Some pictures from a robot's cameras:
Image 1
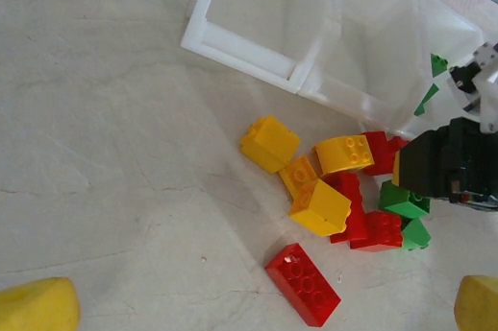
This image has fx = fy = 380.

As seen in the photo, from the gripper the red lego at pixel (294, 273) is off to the right.
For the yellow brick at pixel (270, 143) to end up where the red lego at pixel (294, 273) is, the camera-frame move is 0.02 m right, 0.11 m down and 0.02 m back.
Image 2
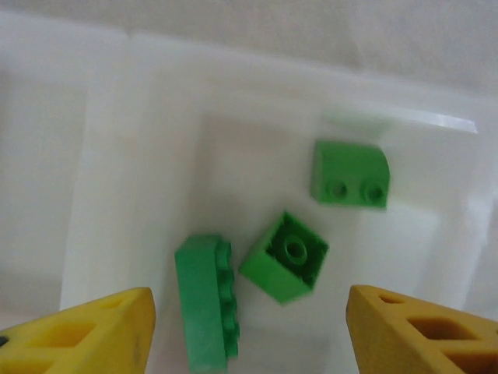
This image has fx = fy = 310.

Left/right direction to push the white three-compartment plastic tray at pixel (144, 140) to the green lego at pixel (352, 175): right.
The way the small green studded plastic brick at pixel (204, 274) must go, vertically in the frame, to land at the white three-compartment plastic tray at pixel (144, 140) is up.
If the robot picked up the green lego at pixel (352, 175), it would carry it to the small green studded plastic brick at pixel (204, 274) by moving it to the left in the frame.
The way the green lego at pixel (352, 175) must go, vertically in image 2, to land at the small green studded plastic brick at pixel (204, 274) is down.
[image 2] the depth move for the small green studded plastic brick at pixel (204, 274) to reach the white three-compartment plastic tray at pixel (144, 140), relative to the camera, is closer
